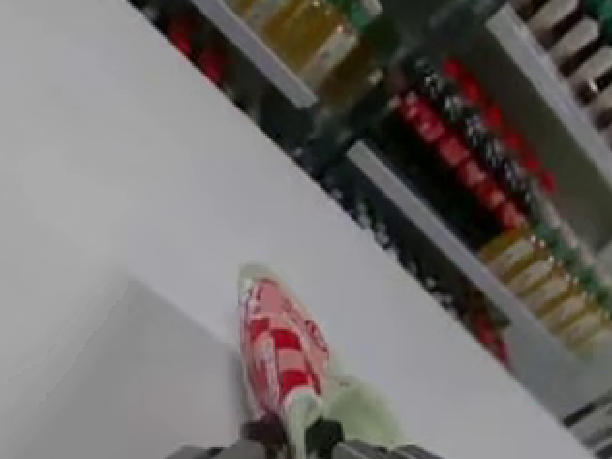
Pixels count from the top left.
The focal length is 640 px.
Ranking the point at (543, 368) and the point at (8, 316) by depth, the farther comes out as the point at (543, 368).
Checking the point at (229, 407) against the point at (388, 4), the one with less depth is the point at (229, 407).
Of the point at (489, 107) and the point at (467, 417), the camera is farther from the point at (489, 107).
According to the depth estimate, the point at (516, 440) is 23 inches from the camera.
